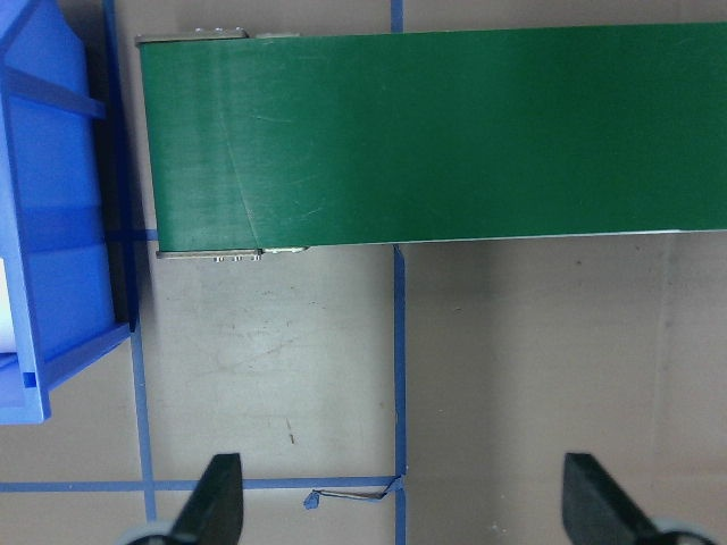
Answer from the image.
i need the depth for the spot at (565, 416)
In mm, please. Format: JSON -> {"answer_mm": 493}
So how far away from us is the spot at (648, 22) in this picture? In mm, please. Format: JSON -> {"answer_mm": 441}
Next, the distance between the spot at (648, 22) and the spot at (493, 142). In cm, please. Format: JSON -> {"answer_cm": 19.1}
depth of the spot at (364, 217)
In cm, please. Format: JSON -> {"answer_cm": 39.5}
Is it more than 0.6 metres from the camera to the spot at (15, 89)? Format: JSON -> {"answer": false}
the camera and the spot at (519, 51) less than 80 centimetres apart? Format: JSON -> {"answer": true}
